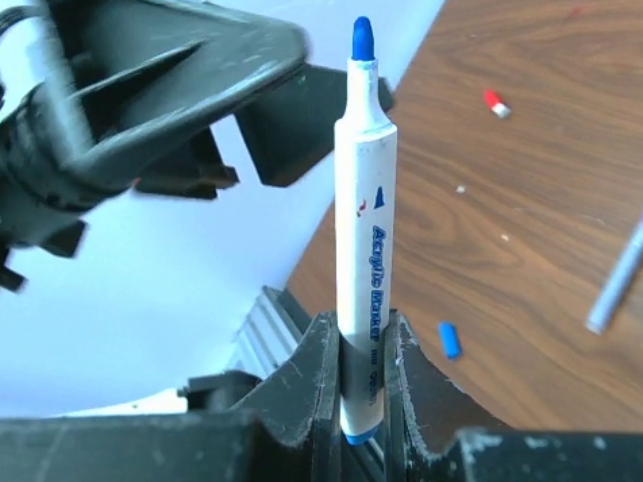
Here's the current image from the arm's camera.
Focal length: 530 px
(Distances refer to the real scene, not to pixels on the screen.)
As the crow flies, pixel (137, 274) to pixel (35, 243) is 42.5 cm.
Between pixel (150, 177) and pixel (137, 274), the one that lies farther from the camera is pixel (137, 274).
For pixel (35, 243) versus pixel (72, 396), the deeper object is pixel (72, 396).
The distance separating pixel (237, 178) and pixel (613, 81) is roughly 32.9 cm.
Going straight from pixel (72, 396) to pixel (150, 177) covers 62.2 cm.
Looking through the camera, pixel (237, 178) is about 26.4 cm away.
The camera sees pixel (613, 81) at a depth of 41.2 cm.
